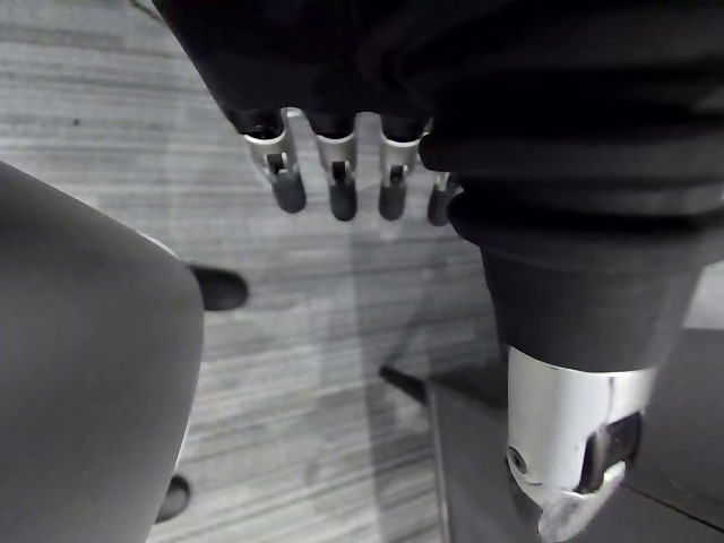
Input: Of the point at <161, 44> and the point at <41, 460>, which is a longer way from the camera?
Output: The point at <161, 44>, by depth.
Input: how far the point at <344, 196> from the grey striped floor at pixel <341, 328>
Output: About 0.483 m, straight-line.
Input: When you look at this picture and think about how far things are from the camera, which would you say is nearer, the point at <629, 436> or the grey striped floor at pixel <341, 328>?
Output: the point at <629, 436>
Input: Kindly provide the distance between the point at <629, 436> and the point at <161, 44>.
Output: It's about 0.722 m.
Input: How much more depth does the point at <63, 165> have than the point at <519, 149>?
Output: The point at <63, 165> is 0.440 m farther back.
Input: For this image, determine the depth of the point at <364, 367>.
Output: Somewhere near 0.651 m.
